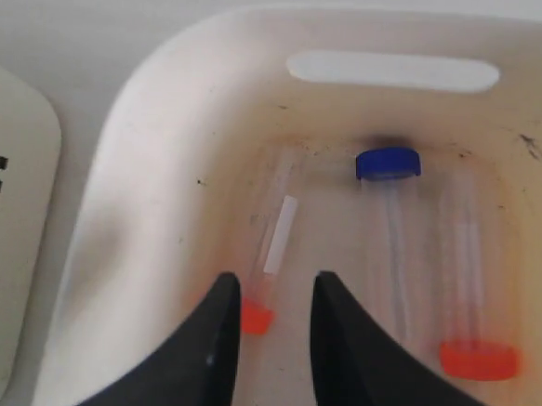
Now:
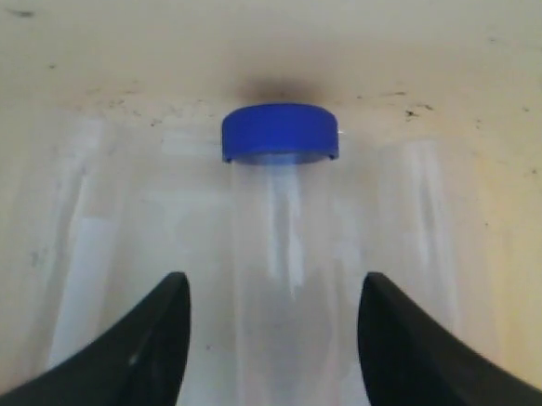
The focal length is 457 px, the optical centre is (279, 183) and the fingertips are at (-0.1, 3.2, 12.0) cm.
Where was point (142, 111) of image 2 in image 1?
[310, 147]
